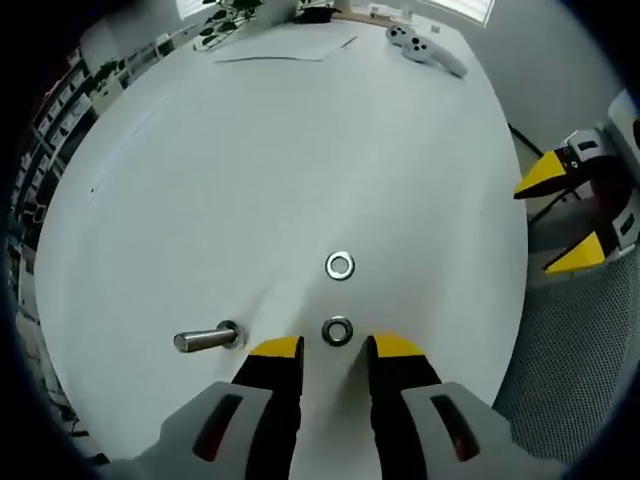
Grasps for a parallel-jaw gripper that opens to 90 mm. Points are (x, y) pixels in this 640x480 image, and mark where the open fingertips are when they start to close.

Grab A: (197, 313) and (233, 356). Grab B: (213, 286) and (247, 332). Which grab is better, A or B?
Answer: A

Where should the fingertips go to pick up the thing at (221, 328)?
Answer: [[191, 364], [230, 305]]

